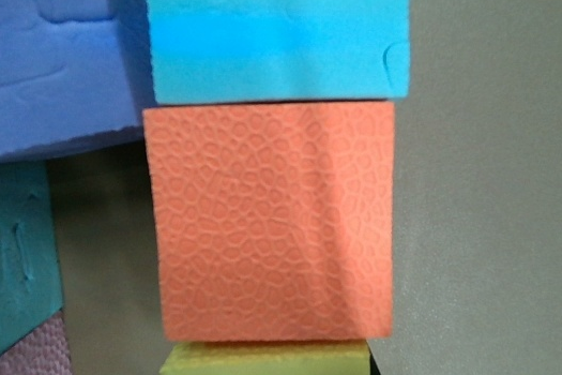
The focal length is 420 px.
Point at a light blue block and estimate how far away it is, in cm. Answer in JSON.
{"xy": [254, 23], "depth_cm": 9.6}
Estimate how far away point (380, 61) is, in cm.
9.7
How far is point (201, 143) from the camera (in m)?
0.098
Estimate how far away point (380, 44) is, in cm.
9.6
